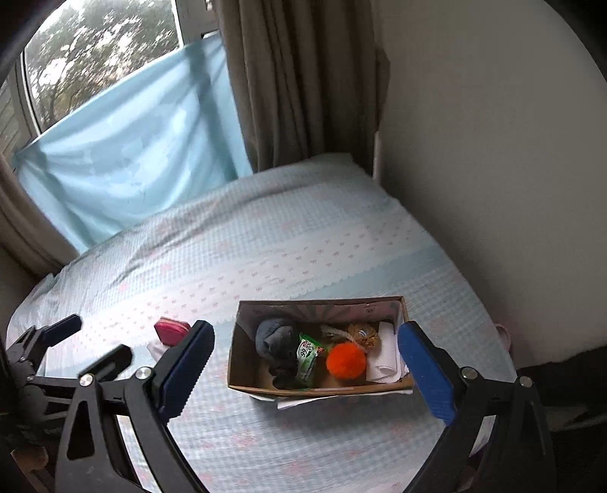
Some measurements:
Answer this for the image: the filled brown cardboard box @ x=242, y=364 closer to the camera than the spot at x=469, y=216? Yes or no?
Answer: Yes
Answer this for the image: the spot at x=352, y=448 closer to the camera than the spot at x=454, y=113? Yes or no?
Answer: Yes
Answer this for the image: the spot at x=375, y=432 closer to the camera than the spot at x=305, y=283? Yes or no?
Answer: Yes
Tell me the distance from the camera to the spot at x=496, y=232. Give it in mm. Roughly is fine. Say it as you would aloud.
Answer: Four hundred fifty-four millimetres
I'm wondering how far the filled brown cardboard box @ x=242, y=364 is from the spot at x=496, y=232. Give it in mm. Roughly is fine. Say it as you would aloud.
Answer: Six hundred seventy-seven millimetres
